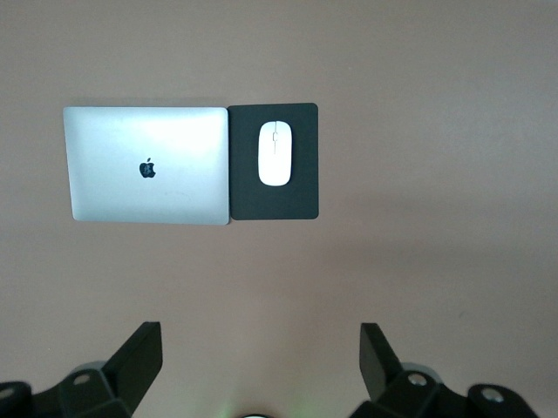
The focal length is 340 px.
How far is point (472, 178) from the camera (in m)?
0.604
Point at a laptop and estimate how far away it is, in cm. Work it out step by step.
Pixel: (146, 165)
Endpoints: (68, 165), (227, 165)
Size in the image = 227 - 68 = 159 px
Physical size ~ 30.3 cm
Depth = focal length * physical size / size in the image = 340 * 30.3 / 159 = 64.8 cm
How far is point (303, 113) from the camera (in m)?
0.598
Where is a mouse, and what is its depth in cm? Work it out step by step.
Pixel: (275, 134)
Endpoints: (275, 121), (275, 185)
Size in the image = 185 - 121 = 64 px
Physical size ~ 11.3 cm
Depth = focal length * physical size / size in the image = 340 * 11.3 / 64 = 60.0 cm
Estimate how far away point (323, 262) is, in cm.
64.4
